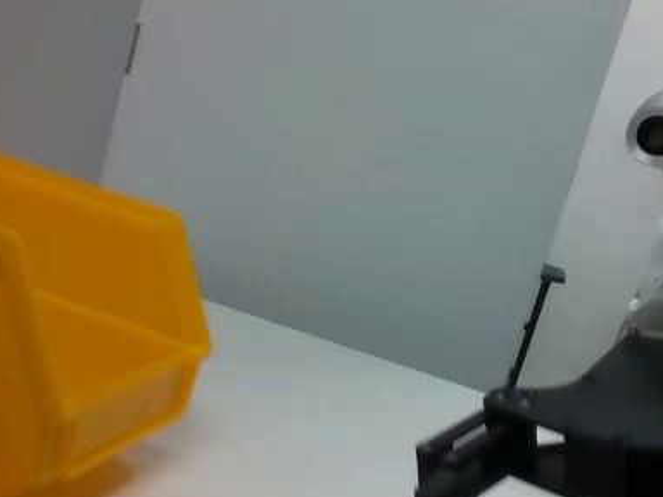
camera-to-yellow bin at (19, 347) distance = 40.0 centimeters
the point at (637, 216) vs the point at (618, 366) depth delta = 215.6 centimeters
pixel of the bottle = Bottle not found
